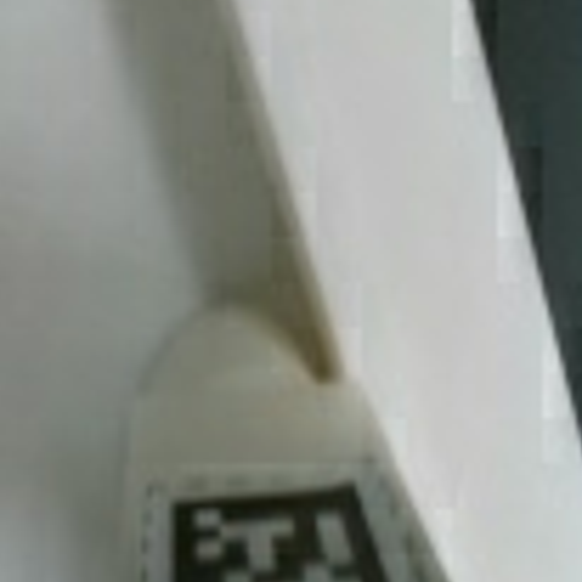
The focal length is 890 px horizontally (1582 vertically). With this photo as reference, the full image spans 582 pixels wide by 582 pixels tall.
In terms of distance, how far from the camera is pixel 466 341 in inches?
4.95

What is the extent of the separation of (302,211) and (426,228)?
0.017m

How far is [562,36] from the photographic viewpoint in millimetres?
154

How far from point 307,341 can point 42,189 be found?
4.5cm

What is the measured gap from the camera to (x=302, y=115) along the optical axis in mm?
118

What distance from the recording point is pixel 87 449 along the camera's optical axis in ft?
0.477

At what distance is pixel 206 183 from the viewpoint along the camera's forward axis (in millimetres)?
145

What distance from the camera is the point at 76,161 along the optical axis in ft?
0.462

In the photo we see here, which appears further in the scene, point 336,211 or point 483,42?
point 483,42

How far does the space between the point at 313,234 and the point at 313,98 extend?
10 millimetres

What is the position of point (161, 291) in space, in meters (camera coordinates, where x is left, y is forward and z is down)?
(0.021, 0.145, 0.000)

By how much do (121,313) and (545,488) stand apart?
6.7 centimetres

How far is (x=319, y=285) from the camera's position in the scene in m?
0.122

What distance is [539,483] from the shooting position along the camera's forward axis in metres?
0.130

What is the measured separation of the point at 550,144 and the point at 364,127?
1.94 inches

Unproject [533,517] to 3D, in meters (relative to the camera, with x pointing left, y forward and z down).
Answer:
(-0.035, 0.130, 0.018)

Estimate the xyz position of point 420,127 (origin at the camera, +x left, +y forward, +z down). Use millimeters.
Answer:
(-17, 121, -12)

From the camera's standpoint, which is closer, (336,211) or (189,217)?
(336,211)

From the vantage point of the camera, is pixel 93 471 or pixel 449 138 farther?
pixel 93 471

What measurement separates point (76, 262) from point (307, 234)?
0.043 m

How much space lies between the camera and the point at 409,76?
0.395 feet
